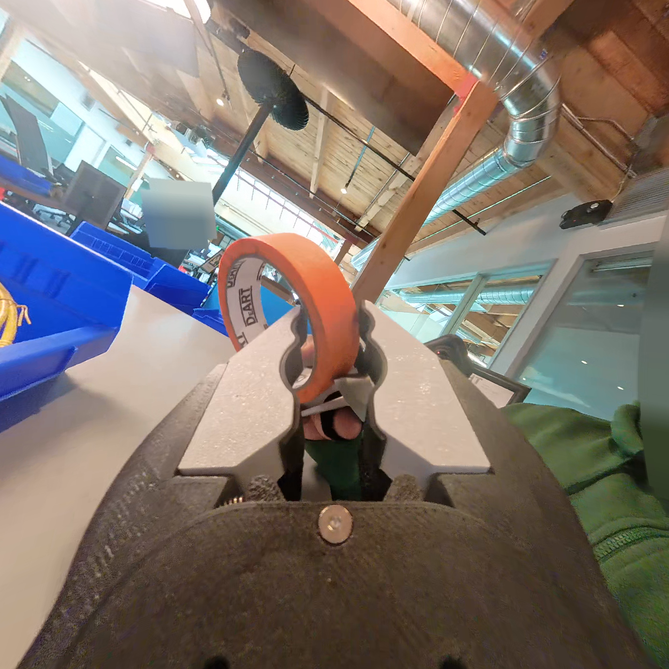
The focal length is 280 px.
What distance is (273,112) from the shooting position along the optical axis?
155.5cm

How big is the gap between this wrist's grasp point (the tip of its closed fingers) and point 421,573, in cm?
12.1

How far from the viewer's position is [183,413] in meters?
0.076

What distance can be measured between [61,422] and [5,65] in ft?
22.999

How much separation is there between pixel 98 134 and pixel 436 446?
7.180 metres

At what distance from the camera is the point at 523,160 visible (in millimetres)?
1865

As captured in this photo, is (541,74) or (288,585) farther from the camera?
(541,74)

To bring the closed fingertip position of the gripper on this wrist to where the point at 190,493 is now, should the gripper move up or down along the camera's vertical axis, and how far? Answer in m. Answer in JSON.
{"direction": "down", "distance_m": 0.050}

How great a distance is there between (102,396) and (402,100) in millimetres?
2517

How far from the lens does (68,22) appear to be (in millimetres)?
3383

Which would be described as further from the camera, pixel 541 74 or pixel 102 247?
pixel 541 74

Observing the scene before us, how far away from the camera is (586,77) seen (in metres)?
1.889

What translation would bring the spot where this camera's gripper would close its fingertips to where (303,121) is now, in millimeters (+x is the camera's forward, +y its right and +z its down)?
(1365, -169, -1133)

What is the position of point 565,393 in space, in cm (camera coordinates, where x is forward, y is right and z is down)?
(184.0, 151.3, 38.7)

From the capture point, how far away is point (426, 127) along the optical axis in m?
2.006

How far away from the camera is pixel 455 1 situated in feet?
4.506

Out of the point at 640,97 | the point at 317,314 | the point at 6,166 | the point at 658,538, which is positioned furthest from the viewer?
the point at 640,97

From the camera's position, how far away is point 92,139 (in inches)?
189.21

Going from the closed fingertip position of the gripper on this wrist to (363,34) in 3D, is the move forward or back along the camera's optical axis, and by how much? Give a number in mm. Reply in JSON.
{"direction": "forward", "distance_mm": 1727}

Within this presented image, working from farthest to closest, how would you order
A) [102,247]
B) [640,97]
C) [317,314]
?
1. [640,97]
2. [102,247]
3. [317,314]

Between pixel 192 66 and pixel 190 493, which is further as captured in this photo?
pixel 192 66

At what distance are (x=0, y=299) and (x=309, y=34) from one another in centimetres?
254.9

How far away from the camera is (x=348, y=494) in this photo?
31.7cm

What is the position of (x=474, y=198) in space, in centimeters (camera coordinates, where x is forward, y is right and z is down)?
(371.1, 185.0, -179.9)

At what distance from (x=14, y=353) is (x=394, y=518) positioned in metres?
0.221

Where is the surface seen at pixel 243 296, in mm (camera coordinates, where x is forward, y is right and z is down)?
(186, -61, -25)

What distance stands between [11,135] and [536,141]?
6.659m
